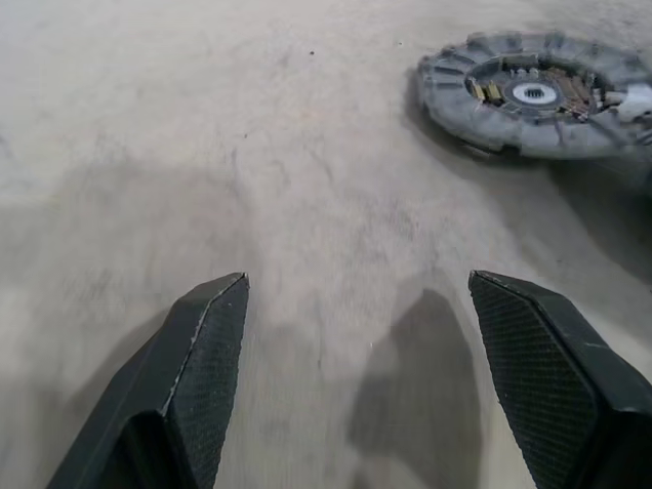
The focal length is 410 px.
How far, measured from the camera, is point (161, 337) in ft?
0.25

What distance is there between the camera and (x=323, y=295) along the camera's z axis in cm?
10.6

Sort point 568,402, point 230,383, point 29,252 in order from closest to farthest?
1. point 568,402
2. point 230,383
3. point 29,252

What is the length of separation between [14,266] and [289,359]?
0.08 metres

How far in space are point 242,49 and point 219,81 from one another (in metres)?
0.03

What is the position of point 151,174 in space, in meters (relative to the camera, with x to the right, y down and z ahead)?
(-0.057, -0.023, 0.132)

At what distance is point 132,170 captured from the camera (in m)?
0.13

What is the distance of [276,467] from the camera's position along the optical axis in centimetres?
8.0

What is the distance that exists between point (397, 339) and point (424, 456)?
0.086ft

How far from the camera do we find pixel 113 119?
0.15 meters

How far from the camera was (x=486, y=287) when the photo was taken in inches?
3.85

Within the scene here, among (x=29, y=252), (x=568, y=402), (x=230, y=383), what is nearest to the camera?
(x=568, y=402)

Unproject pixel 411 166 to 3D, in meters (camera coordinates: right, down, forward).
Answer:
(0.029, -0.027, 0.139)

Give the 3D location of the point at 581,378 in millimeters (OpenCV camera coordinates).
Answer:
(39, 21, 61)

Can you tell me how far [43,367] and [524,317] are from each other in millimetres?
104

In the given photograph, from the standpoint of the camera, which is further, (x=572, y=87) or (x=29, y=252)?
(x=572, y=87)

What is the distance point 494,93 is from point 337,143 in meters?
0.06

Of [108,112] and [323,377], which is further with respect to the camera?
[108,112]

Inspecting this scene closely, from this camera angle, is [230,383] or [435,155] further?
[435,155]

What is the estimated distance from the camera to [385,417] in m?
0.09

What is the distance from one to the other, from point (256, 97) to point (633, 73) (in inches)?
5.56

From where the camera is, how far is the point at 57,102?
152mm

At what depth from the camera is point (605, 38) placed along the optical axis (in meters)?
0.21
